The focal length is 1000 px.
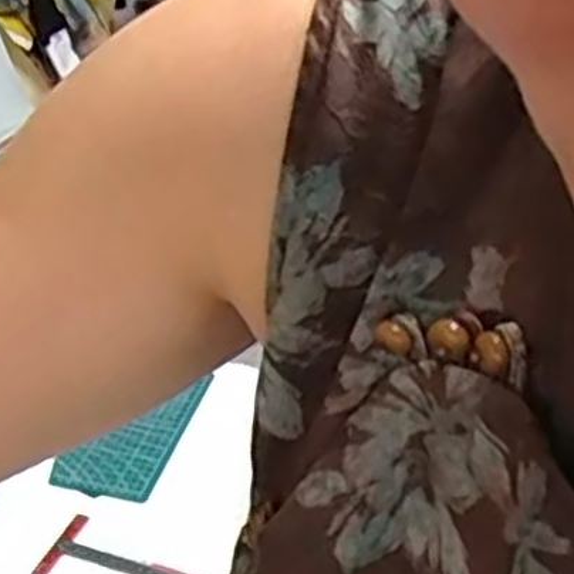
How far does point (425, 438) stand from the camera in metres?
0.24

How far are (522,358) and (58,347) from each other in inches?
5.43

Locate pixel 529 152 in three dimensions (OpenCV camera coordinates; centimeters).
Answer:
(5.5, -3.0, 23.0)

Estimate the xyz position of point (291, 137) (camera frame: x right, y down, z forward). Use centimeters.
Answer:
(0.1, -3.7, 25.3)

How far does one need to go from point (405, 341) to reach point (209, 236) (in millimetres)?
64

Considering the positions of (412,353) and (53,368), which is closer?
(412,353)

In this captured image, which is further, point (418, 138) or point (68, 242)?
point (68, 242)

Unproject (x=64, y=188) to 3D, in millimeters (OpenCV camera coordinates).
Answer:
(-62, -27, 277)

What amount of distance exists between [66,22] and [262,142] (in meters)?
1.61

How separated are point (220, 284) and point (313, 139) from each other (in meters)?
0.05

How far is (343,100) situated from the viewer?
0.811ft

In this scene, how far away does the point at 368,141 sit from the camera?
24.8 cm

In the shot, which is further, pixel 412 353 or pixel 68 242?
pixel 68 242

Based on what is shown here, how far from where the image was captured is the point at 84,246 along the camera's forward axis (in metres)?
0.28

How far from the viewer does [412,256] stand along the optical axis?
0.780 ft

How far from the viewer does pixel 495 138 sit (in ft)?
0.76

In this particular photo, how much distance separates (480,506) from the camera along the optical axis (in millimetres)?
231

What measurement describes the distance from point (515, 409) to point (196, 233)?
0.321 feet

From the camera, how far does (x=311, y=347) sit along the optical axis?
0.858 feet

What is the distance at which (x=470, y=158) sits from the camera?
23.2 centimetres

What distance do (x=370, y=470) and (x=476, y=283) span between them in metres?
0.06
